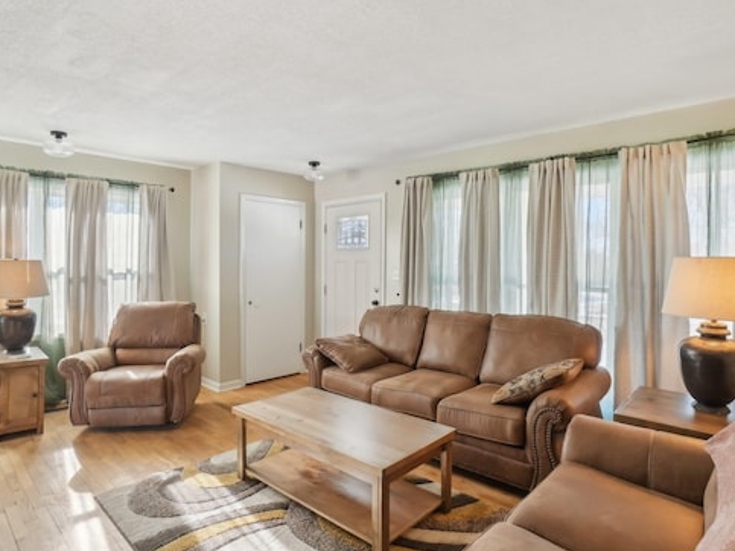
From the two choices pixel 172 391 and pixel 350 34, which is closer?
pixel 350 34

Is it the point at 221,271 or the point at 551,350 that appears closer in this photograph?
the point at 551,350

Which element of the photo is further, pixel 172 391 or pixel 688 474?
pixel 172 391

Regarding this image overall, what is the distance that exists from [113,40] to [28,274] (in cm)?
229

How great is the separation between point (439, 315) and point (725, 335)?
6.20 ft

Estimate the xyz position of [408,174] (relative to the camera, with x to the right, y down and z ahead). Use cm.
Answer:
(42, -104, 443)

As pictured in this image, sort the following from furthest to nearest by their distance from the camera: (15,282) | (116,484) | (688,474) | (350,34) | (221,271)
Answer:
(221,271), (15,282), (116,484), (350,34), (688,474)

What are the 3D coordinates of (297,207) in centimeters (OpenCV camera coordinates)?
(-85, -82, 524)

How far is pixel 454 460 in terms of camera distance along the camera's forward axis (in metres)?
2.77

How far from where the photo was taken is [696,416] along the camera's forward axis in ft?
7.12

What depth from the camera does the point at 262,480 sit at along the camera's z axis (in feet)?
8.30

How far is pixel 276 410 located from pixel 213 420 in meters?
1.41

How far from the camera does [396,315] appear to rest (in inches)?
153

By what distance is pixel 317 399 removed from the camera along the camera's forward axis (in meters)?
2.79

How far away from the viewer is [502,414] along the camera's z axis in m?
2.53

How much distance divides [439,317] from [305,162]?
217 cm

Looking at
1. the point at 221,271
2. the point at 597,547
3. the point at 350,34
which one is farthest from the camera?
the point at 221,271

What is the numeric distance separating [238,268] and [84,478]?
2.44 meters

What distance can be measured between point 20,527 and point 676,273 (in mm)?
3627

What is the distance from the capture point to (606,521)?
145 centimetres

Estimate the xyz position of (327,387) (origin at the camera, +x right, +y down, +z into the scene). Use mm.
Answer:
(-319, 900, 3480)

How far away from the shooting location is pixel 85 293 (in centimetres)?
408

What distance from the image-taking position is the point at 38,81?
2519 mm
